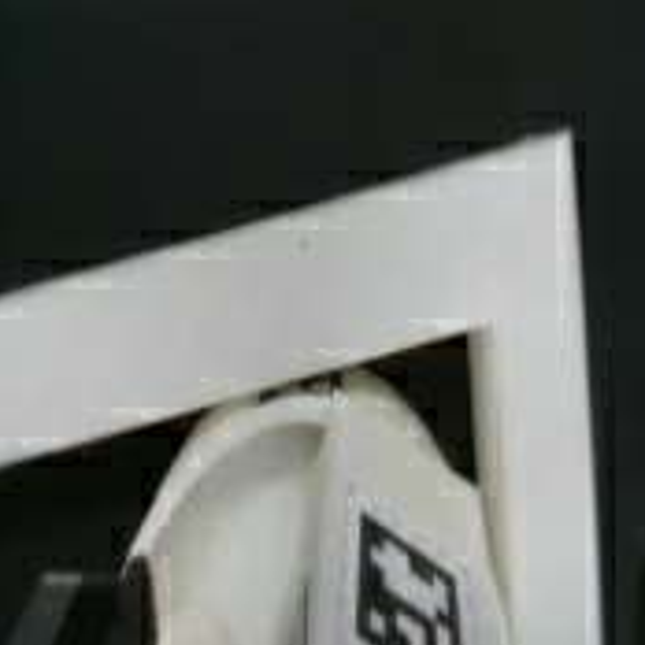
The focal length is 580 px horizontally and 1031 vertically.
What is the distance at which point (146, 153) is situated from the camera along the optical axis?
15.6cm

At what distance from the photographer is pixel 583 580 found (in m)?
0.136

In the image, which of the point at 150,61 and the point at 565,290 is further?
the point at 150,61

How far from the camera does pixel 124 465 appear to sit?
0.164m

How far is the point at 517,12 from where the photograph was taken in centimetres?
15.1

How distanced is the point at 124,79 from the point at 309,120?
0.158 feet

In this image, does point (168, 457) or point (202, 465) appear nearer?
point (202, 465)

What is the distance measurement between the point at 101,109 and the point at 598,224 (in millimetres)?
133

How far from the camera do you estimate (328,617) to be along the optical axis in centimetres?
9.4

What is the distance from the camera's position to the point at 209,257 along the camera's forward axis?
130 mm

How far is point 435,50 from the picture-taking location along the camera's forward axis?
0.500ft

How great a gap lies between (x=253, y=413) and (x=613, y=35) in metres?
0.109

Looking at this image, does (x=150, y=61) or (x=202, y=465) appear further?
(x=150, y=61)

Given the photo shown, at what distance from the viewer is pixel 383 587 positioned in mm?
102

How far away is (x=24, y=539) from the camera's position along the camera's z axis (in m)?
0.167

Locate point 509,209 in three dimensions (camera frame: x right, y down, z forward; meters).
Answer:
(0.042, -0.014, 0.129)

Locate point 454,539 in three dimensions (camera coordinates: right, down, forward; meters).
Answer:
(0.027, 0.025, 0.119)

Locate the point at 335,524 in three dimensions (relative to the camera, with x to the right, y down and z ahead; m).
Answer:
(0.002, 0.021, 0.107)

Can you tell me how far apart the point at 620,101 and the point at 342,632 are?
0.115 meters

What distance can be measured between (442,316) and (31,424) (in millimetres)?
92

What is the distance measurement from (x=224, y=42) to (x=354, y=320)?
5.7cm
